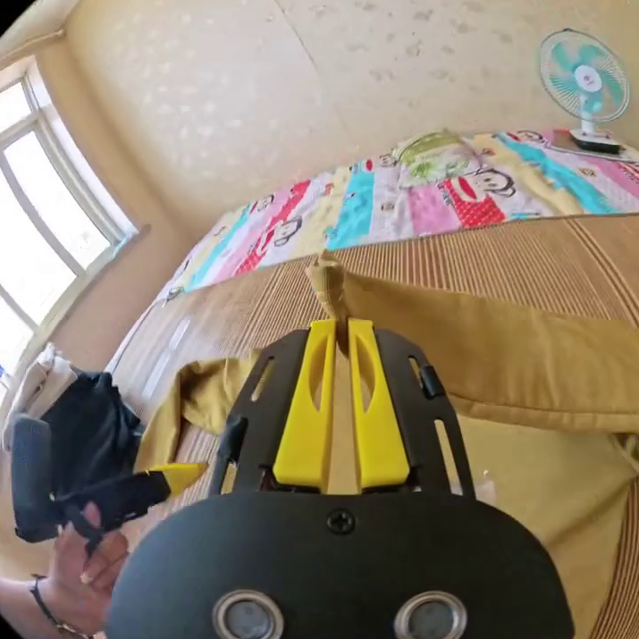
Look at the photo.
- distance camera to the point at (x=307, y=441): 6.7 centimeters
- closer to viewer the point at (x=352, y=166) vs the point at (x=294, y=437): the point at (x=294, y=437)
- distance from the point at (x=399, y=415) to the point at (x=307, y=441): 2.9 centimeters
- farther one between the point at (x=410, y=201) and the point at (x=196, y=146): the point at (x=196, y=146)
- the point at (x=399, y=415) observed depth: 7.1 centimeters
- sensor-to-point at (x=369, y=179) distance: 85.5 centimeters
